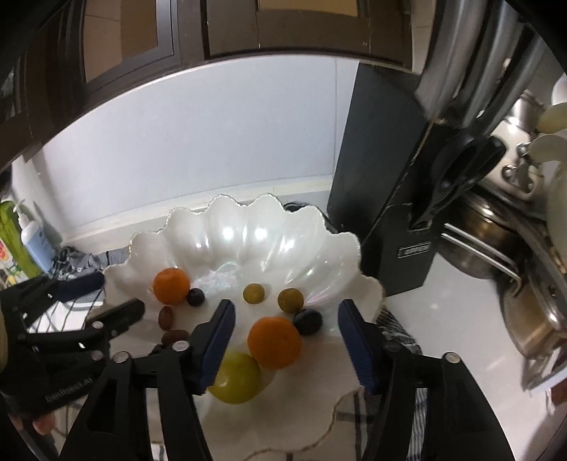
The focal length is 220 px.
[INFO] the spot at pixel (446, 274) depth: 9.7 inches
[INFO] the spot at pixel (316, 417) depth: 4.3 inches
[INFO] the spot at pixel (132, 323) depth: 4.7 inches
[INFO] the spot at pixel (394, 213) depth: 6.5 inches
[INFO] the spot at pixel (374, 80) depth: 5.0 inches
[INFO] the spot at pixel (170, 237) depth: 10.0 inches
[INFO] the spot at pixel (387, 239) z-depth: 7.2 inches
